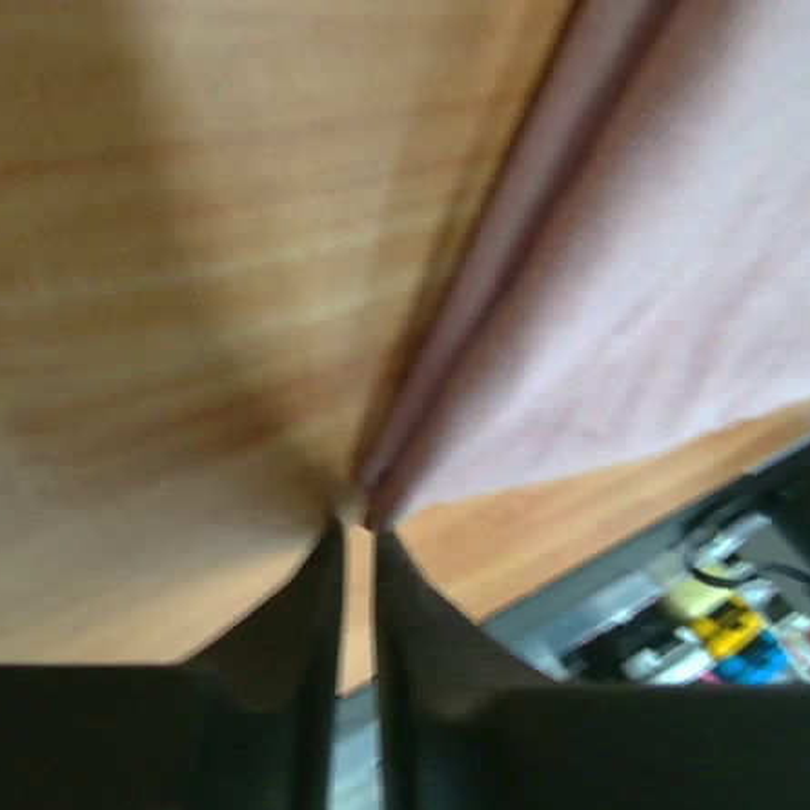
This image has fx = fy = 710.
[request] Left/right offset of the pink cloth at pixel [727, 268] with respect to the end effector? Give it in mm.
[reply] It's 62 millimetres to the right.
[request] Tool tip moves 38 millimetres along its heading. Still short of the pink cloth afterwards?
[reply] no
